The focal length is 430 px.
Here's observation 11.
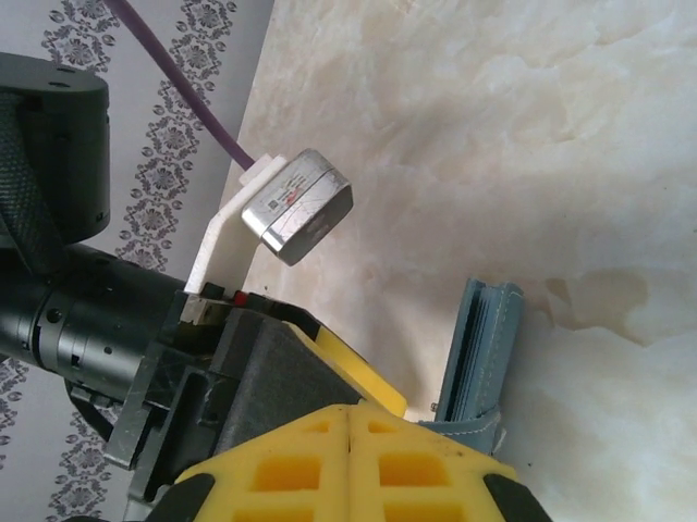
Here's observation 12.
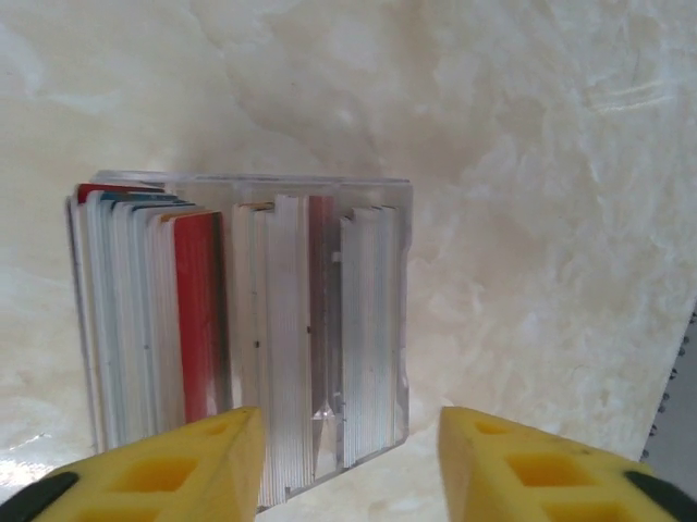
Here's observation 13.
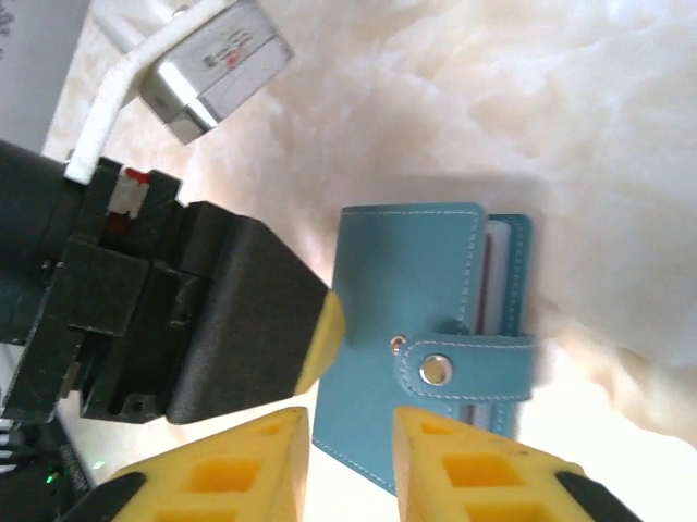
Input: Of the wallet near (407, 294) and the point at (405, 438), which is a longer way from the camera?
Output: The wallet near (407, 294)
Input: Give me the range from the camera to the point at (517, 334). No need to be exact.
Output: ~0.15m
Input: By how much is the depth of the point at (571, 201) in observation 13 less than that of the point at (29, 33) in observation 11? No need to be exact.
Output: 0.35m
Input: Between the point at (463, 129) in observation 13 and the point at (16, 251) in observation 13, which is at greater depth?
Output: The point at (463, 129) in observation 13
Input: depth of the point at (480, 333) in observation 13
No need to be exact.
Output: ~0.15m
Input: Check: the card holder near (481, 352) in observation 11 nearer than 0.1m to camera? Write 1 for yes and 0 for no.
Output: 0
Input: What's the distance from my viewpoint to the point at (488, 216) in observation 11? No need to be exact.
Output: ~0.22m
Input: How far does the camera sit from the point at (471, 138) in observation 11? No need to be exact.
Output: ~0.24m
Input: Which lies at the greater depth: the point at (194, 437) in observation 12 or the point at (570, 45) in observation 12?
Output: The point at (570, 45) in observation 12
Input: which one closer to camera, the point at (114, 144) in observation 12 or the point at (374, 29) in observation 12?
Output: The point at (114, 144) in observation 12
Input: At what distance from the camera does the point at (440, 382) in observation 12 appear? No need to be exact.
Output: ~0.24m
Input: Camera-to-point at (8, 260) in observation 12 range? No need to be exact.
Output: ~0.14m
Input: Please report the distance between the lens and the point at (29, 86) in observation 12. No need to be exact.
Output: ~0.14m
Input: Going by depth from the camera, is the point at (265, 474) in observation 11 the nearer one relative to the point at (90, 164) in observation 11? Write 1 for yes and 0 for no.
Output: 1
